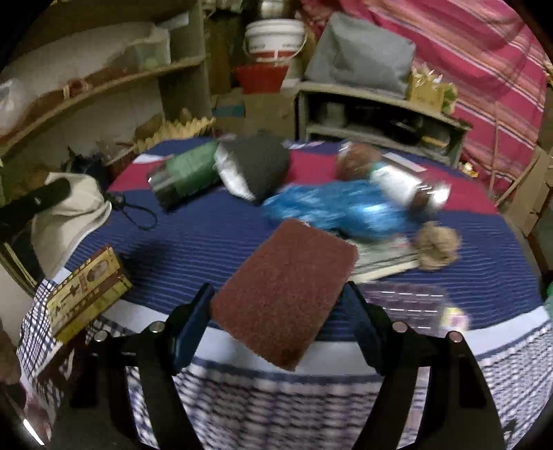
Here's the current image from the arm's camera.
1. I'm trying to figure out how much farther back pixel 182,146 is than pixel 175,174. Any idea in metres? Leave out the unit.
0.13
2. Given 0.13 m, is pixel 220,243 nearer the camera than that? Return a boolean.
false
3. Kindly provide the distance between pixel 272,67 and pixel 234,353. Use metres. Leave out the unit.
0.89
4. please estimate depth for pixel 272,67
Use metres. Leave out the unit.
0.67
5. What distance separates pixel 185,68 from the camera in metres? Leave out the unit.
0.61
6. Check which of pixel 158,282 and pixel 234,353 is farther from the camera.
pixel 158,282
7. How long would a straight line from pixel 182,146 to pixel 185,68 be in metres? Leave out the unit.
0.57
